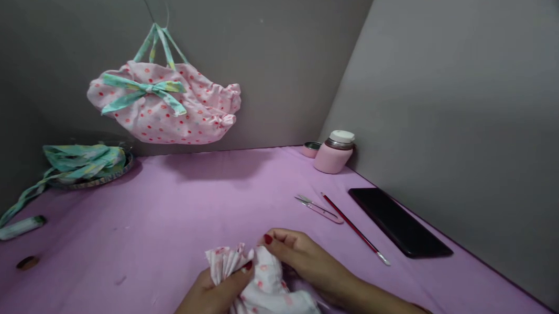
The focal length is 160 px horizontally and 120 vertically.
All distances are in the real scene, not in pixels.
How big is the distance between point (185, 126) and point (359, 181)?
46.7 centimetres

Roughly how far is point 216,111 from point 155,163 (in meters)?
0.30

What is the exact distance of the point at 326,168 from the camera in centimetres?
49.7

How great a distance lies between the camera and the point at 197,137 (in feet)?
1.03

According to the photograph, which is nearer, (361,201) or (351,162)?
(361,201)

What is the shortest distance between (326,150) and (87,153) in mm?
593

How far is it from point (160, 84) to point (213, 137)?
15.5 cm

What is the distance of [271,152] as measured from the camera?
1.903ft

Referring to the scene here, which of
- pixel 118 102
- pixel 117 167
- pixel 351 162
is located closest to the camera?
pixel 118 102

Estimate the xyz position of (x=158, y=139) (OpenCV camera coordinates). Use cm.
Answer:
(-24.8, -4.7, 29.1)

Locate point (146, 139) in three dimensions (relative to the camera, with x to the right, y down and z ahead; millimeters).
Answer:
(-273, -47, 287)

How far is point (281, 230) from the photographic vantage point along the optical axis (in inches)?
10.05

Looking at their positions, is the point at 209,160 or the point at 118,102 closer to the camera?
the point at 118,102

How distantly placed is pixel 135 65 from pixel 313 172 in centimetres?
51.2

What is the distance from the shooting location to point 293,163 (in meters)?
0.53

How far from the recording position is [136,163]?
415mm

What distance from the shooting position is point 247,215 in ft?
1.09

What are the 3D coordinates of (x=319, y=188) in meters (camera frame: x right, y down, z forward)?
(0.095, 0.102, 0.445)

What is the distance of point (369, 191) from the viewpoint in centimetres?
45.9

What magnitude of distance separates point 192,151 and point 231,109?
10.39 inches

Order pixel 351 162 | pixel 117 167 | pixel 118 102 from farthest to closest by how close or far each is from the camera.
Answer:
pixel 351 162 → pixel 117 167 → pixel 118 102

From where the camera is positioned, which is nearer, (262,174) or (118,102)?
(118,102)

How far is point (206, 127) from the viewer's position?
0.30 metres
